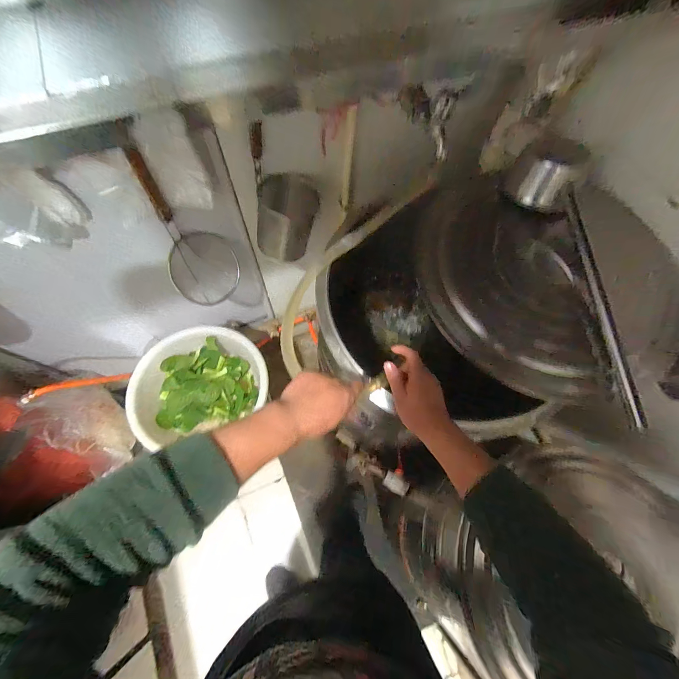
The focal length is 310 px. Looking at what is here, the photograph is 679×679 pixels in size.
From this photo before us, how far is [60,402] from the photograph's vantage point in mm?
879

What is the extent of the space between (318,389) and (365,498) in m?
1.031

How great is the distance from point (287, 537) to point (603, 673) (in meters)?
1.206

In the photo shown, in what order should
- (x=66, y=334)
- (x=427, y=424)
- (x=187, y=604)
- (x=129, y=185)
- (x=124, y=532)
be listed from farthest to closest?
(x=187, y=604), (x=66, y=334), (x=129, y=185), (x=427, y=424), (x=124, y=532)

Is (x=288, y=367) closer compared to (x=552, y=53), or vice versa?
(x=288, y=367)

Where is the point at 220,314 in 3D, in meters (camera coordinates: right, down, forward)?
(-0.422, -0.089, 1.101)

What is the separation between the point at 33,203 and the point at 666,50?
44.42 inches

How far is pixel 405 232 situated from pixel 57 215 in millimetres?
802

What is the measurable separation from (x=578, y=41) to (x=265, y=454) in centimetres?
85.7

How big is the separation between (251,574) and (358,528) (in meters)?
0.449

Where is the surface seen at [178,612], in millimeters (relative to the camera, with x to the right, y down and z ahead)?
(-570, 968, 1098)

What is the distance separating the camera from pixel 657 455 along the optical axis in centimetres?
81.9

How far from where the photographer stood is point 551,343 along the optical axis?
1.959 ft

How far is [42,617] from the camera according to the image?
0.615ft

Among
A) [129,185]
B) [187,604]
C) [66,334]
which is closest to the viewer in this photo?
[129,185]

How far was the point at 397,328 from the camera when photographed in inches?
40.06

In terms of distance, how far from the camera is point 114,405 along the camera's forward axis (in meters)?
1.017

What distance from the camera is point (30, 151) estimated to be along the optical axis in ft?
1.460

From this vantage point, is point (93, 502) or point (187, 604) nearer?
point (93, 502)

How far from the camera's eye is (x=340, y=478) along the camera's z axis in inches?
50.00

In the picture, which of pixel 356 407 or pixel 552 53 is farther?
pixel 356 407

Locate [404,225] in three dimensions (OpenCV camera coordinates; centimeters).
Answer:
(19.4, -34.0, 92.2)

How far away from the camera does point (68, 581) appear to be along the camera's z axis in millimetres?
206
